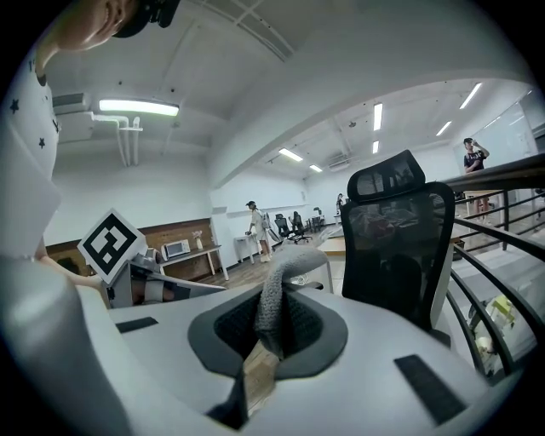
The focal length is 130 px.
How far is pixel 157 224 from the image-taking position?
2074 millimetres

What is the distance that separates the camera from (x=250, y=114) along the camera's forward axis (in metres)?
1.833

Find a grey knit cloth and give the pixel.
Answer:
(277,299)

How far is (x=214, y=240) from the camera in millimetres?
3017

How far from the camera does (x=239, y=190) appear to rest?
370.9cm

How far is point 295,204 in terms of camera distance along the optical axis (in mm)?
5831

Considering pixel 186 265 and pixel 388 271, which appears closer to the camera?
pixel 388 271

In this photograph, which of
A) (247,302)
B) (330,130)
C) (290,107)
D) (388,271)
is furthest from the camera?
(330,130)

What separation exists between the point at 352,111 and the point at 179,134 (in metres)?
4.272

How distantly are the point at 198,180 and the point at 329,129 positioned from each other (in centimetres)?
400.8

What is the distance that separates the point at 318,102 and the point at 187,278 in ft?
12.630

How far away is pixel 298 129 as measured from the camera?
5.016 feet

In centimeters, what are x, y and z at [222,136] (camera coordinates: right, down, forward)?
(-111.0, -180.4, 240.6)

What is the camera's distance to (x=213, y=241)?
3.019m

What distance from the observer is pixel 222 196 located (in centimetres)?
315.1

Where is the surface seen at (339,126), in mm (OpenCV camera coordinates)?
(1978, -2812, 3134)

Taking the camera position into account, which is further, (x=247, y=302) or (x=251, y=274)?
(x=251, y=274)

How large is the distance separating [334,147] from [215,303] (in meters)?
5.747
